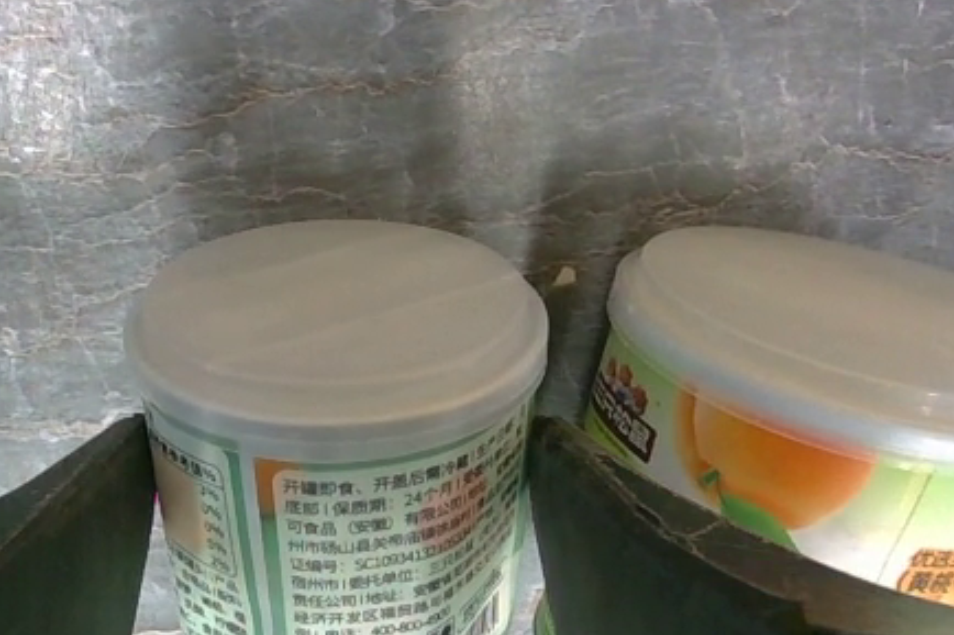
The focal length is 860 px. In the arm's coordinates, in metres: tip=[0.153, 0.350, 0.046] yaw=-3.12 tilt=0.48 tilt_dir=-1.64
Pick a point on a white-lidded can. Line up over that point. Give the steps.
White-lidded can: pixel (339, 372)
Spot straight below the gripper: (340, 448)
Gap right in the picture ≈ 0.000 m
Gap up in the picture ≈ 0.025 m
Picture right, in the arm's axes = (cos(yaw), sin(yaw)) = (cos(-3.12), sin(-3.12)) = (-1.000, -0.022)
Picture up, in the arm's axes = (-sin(yaw), cos(yaw)) = (0.022, -1.000)
Move = gap right · picture right + gap up · picture up = 0.000 · (-1.000, -0.022) + 0.025 · (0.022, -1.000) = (0.001, -0.025) m
Goal = tip + move = (0.153, 0.350) + (0.001, -0.025) = (0.154, 0.325) m
Length of the move = √(0.001² + (-0.025)²) = 0.025 m
Lined up to begin with (within 0.02 m)? 0.025 ≥ 0.02, so no
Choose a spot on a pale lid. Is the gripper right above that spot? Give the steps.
Pale lid: pixel (311, 328)
Spot straight below the gripper: (340, 448)
Gap right in the picture ≈ -0.004 m
Gap up in the picture ≈ 0.026 m
Picture right, in the arm's axes = (cos(yaw), sin(yaw)) = (cos(-3.12), sin(-3.12)) = (-1.000, -0.022)
Picture up, in the arm's axes = (-sin(yaw), cos(yaw)) = (0.022, -1.000)
Move = gap right · picture right + gap up · picture up = -0.004 · (-1.000, -0.022) + 0.026 · (0.022, -1.000) = (0.005, -0.026) m
Goal = tip + move = (0.153, 0.350) + (0.005, -0.026) = (0.158, 0.324) m
Length of the move = √(0.005² + (-0.026)²) = 0.026 m
Lined up (within 0.02 m)? 0.026 ≥ 0.02, so no
